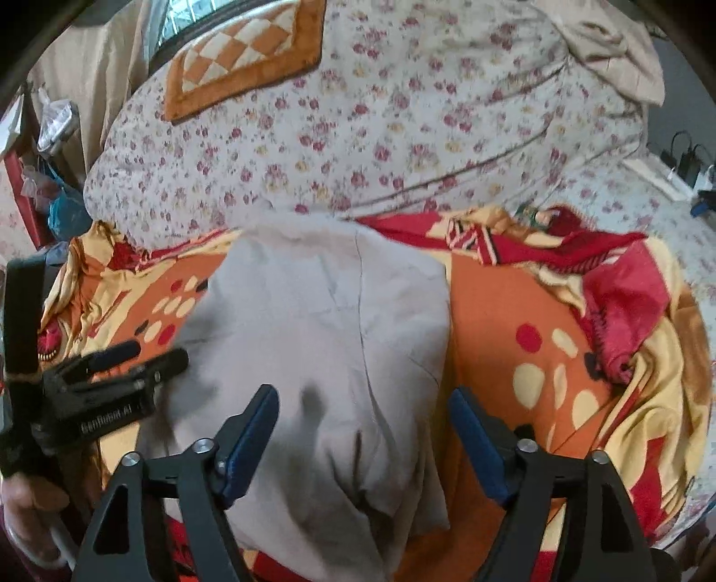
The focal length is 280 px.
Which sits closer to the camera, point 378,289 or point 471,260, in this frame?
Point 378,289

Find the depth of point 168,315. A rough figure will do.
13 inches

Work out whether point 402,150 or point 423,399 is the more distant one.
Point 402,150

What's the distance from my viewpoint to point 313,514? A rough figure will do.
4 inches

Depth estimate for point 360,436, please. A rough figure will do.
4 inches

